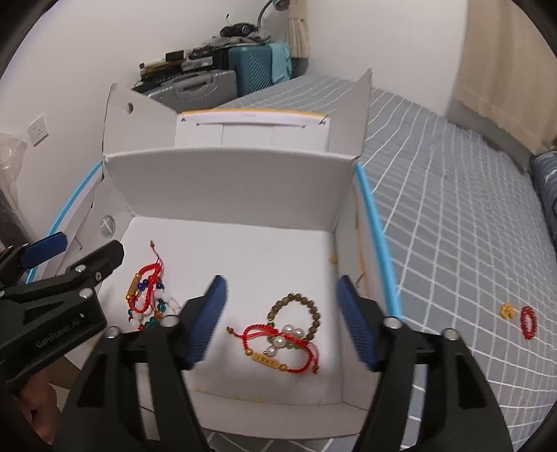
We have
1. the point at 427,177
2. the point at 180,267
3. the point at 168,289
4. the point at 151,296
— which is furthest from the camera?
the point at 427,177

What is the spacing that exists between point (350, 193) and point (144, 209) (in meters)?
0.291

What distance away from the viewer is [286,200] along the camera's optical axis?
253 millimetres

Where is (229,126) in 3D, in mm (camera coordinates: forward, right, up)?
(406, -114, 211)

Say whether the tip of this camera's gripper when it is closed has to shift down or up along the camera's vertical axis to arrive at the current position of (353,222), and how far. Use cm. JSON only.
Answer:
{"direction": "up", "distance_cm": 4.1}

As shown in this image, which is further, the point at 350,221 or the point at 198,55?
the point at 198,55

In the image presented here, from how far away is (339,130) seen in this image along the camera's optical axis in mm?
313

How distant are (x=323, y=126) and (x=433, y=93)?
857mm

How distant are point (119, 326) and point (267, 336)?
0.185 meters

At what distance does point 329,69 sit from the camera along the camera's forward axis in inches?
37.69

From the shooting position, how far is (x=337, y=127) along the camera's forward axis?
0.336 metres

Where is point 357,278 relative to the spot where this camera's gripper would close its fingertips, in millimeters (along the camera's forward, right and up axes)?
(49, 64, -10)

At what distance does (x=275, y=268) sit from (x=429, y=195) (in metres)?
0.375

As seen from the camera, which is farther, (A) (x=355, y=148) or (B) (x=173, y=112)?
(B) (x=173, y=112)

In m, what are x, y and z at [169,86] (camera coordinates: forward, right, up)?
(0.567, -0.414, 0.504)

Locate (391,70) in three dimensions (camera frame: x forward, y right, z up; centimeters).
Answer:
(77.1, 54.4, 79.4)

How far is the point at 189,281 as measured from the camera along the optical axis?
0.232 meters

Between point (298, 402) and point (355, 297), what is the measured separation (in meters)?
0.150

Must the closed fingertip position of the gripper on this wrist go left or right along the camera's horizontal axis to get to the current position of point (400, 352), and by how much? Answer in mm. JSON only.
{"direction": "right", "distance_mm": 38}

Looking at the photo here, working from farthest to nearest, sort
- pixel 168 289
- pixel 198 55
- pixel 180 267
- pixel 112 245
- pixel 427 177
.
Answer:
pixel 198 55, pixel 427 177, pixel 180 267, pixel 168 289, pixel 112 245

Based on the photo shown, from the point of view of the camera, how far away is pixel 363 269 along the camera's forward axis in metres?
0.162

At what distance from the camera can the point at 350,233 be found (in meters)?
0.211

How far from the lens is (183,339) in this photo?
6.5 centimetres

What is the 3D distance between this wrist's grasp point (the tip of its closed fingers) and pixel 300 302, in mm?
107

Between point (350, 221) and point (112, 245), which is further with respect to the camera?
point (350, 221)

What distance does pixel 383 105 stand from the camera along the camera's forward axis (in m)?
0.758

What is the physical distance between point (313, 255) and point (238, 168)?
5.40 inches
